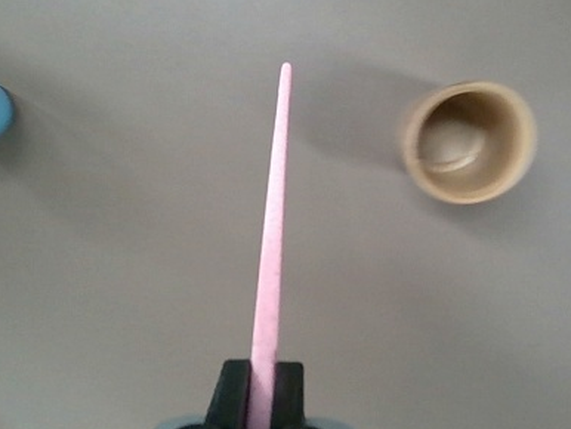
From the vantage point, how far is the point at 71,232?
0.553m

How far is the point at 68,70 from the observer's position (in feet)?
1.719

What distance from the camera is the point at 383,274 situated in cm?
52.4

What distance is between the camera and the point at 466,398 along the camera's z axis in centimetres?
53.6

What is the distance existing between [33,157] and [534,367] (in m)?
0.506

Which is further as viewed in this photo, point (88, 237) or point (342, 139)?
point (88, 237)

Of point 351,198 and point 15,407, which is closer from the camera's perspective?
point 351,198

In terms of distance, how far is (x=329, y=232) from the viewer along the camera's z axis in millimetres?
523

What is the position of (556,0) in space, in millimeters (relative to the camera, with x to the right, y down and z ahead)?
(227, -179, 461)

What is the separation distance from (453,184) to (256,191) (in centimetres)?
17.4

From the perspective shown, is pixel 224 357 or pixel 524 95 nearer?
pixel 524 95

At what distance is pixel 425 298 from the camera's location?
52.3 centimetres

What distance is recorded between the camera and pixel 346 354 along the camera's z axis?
543 mm

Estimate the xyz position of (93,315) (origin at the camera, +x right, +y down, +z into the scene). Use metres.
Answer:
(-0.186, 0.098, 0.567)

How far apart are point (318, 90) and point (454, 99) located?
0.385 ft

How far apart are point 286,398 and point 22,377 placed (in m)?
0.536

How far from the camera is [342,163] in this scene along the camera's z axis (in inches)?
20.05

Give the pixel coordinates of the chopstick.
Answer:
[269, 231]

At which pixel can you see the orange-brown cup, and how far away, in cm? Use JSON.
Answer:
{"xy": [466, 141], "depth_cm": 48.7}
